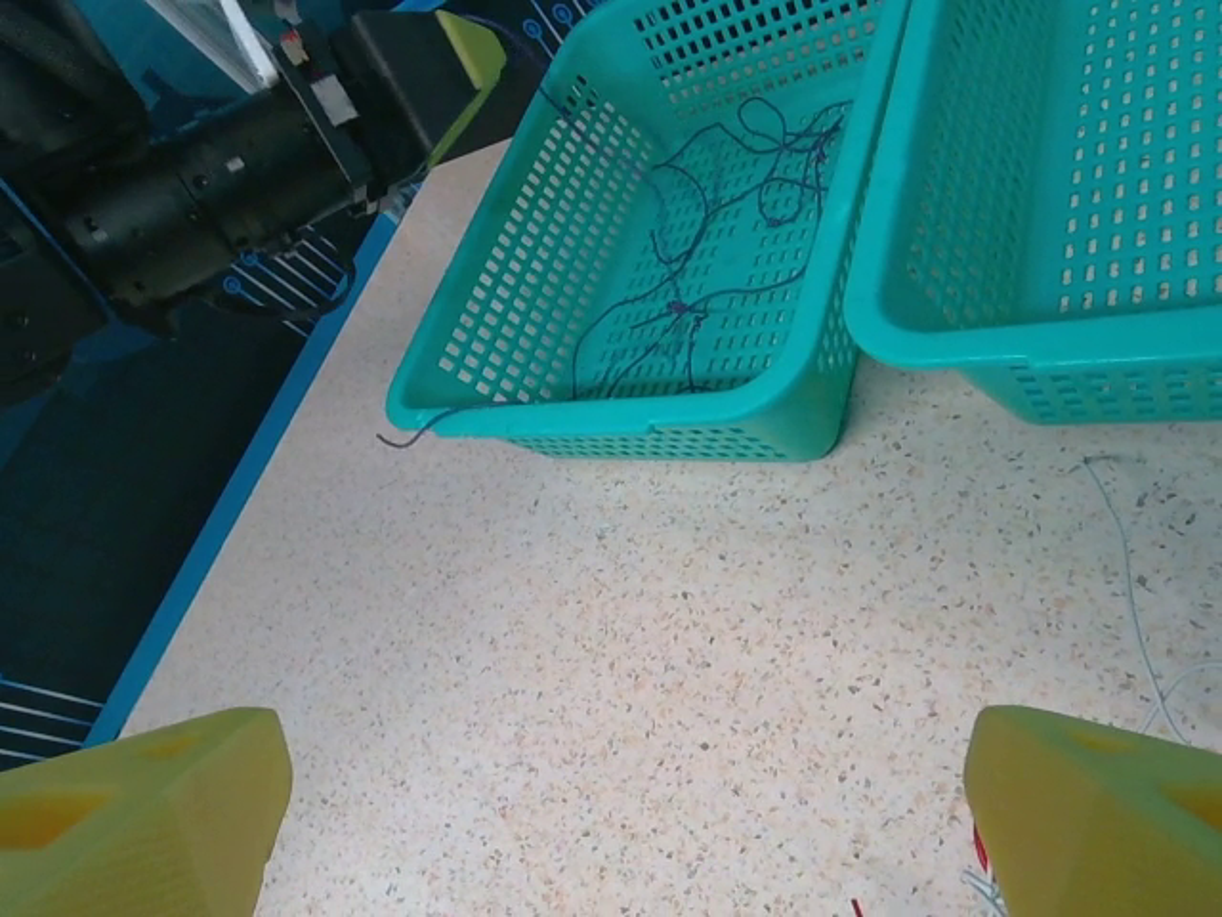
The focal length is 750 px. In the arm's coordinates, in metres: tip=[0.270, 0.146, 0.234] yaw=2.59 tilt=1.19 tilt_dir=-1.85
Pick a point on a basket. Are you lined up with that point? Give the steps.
Basket: at (1041, 247)
Spot straight below the gripper: (1005, 912)
Offset right in the image ≈ 0.097 m
Offset up in the image ≈ 0.260 m
Image right, in the arm's axes = (cos(yaw), sin(yaw)) = (cos(2.59), sin(2.59)) = (-0.852, 0.524)
Image up, in the arm's axes = (-sin(yaw), cos(yaw)) = (-0.524, -0.852)
Move = offset right * image right + offset up * image up = 0.097 * (-0.852, 0.524) + 0.260 * (-0.524, -0.852) = (-0.219, -0.171) m
Target = tip + move = (0.270, 0.146) + (-0.219, -0.171) = (0.051, -0.025) m
Distance to move = sqrt((-0.219)^2 + (-0.171)^2) = 0.278 m
Lined up (within 0.02 m)? 0.278 >= 0.02, so no
